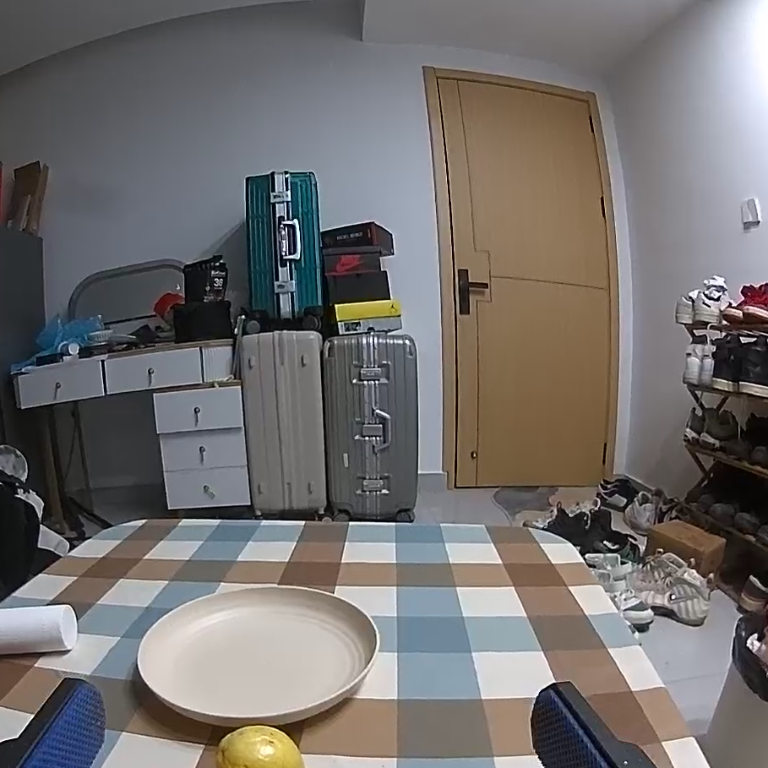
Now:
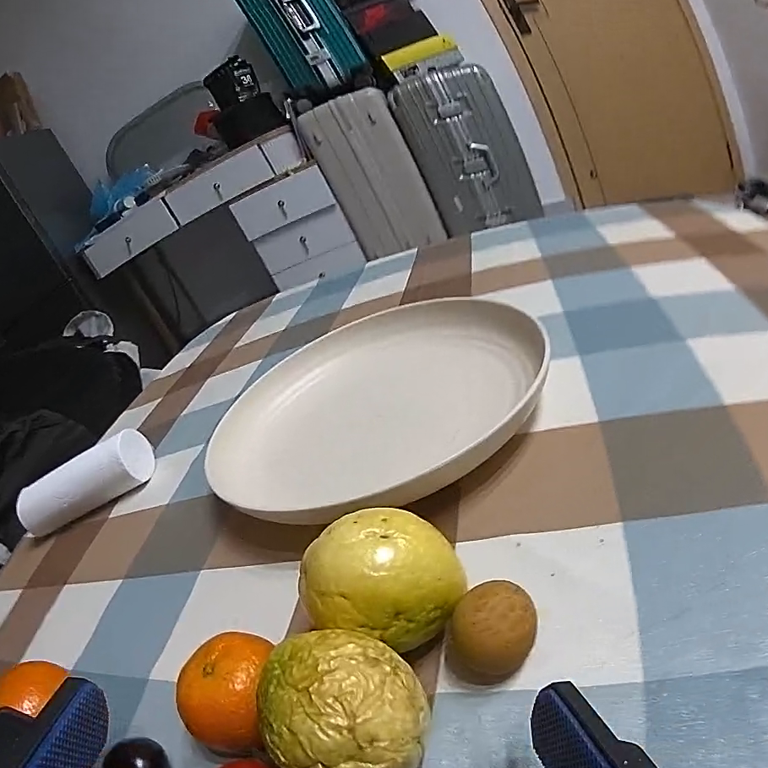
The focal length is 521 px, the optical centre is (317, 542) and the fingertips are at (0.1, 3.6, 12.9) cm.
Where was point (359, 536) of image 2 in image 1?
[258, 738]
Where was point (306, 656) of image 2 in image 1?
out of view
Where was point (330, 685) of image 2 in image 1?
out of view
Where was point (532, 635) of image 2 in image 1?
out of view
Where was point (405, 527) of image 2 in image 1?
[281, 739]
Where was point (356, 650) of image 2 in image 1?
out of view
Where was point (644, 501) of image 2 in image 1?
[413, 748]
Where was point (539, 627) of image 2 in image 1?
out of view
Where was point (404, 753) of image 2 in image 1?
out of view
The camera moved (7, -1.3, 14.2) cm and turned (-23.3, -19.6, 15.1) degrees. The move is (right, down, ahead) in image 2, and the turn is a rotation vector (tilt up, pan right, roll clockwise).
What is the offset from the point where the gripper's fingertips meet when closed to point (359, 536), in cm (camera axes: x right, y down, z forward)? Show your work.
Same point in image 1: (258, 738)
Lens distortion: small
With the camera's turn undone = (258, 738) rotated by (23.3, 19.6, -15.1) degrees = (461, 505)
Parallax in x = 461 - 359 = 102 px
Pixels from centre = 461 - 317 = 144 px
Depth = (focal length * move right - pixels from centre * move ahead) / parallax = (521 * 7 - 144 * 14.2) / 102 = (3647 - 2044.8) / 102 = 1602.2 / 102 = 15.7 cm
Right of the camera = (x - centre x) * depth / focal length = (359 - 317) * 15.7 / 521 = 1.3 cm
Down from the camera = (y - centre y) * depth / focal length = (536 - 542) * 15.7 / 521 = -0.2 cm
Offset = (right, down, depth) - fingertips = (1.3, -0.2, 15.7) - (0.1, 3.6, 12.9) = (1.2, -3.8, 2.8) cm
Between the fingers? no
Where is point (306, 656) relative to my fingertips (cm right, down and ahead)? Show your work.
Same point in image 1: out of view, so can't triangulate
Estimated depth ≈ 13.7 cm
Right of the camera = (x - centre x) * depth / focal length = (306 - 317) * 13.7 / 521 = -0.3 cm
Down from the camera = (y - centre y) * depth / focal length = (656 - 542) * 13.7 / 521 = 3.0 cm
Offset = (right, down, depth) - fingertips = (-0.3, 3.0, 13.7) - (0.1, 3.6, 12.9) = (-0.4, -0.6, 0.8) cm
Between the fingers? maybe
